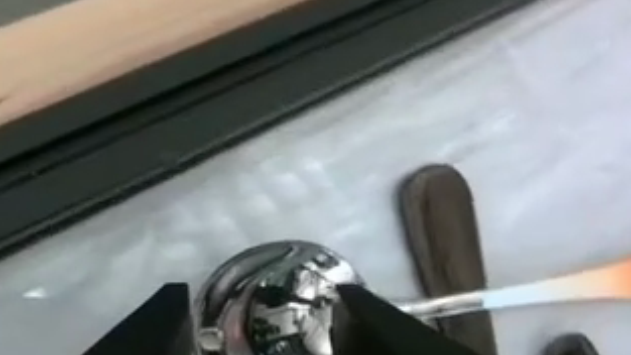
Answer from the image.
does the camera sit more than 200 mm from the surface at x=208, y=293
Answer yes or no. no
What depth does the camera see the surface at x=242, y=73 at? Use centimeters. Approximately 14 cm.
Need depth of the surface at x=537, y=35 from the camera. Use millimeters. 191 mm.
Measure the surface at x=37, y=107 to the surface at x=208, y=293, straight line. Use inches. My estimate is 2 in.
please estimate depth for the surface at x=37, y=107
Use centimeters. Maybe 12 cm.
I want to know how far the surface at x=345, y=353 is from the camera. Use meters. It's about 0.10 m away.
